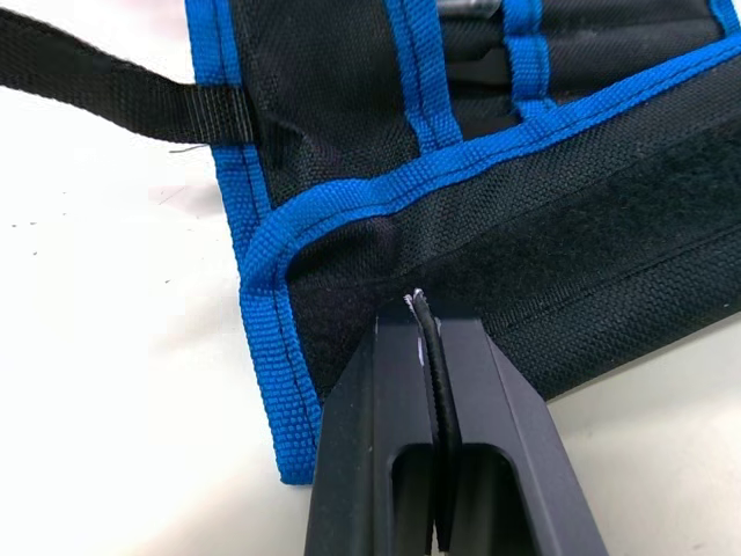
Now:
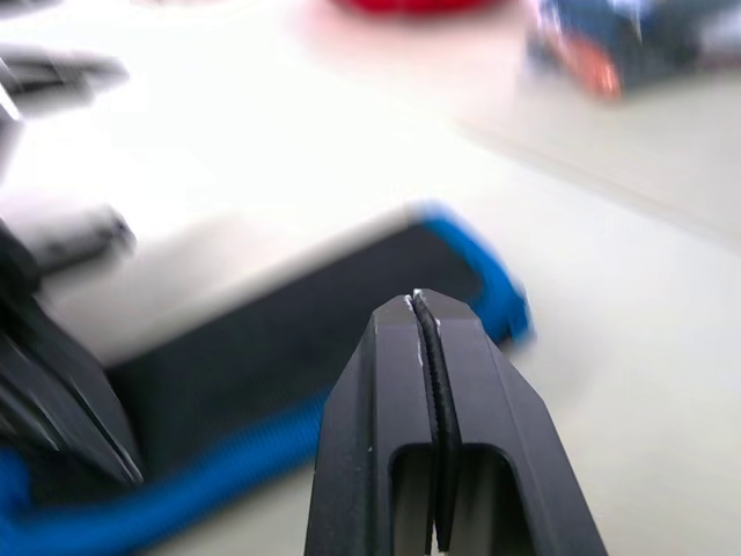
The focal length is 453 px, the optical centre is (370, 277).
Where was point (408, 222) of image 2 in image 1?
out of view
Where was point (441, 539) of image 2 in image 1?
on the gripper
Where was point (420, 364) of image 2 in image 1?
on the gripper
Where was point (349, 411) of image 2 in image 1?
on the gripper
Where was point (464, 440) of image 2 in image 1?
on the gripper
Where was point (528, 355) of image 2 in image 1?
out of view
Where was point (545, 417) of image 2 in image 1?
on the gripper
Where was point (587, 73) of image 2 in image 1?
out of view
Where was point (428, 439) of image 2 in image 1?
on the gripper
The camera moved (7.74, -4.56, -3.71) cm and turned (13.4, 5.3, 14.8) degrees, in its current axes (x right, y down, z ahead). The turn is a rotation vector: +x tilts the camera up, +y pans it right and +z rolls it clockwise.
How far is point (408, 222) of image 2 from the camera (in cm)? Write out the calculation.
Match in image 1: out of view, so can't triangulate
Estimated depth ≈ 20.2 cm
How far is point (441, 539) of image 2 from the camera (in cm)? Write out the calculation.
Match in image 1: it moves with the camera, so can't triangulate
Estimated depth ≈ 6.5 cm
